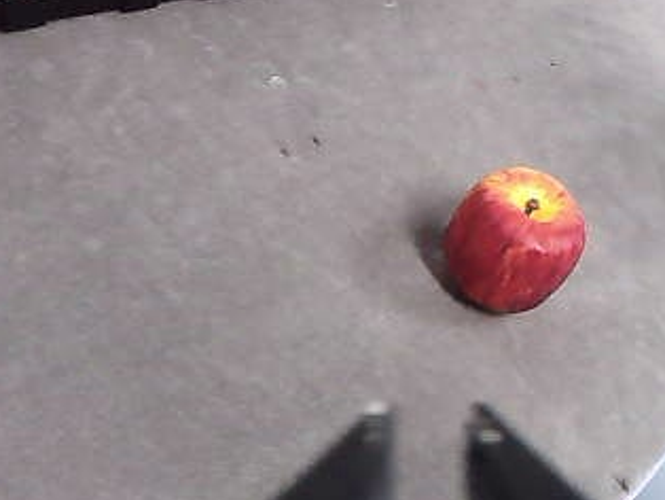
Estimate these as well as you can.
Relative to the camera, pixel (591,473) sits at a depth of 47.5 centimetres.
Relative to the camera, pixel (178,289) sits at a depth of 44.3 centimetres.
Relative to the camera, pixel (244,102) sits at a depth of 54.2 centimetres.
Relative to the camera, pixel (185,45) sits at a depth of 55.4 centimetres.
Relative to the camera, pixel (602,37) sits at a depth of 76.6 centimetres.
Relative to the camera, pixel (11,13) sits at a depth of 49.5 centimetres.
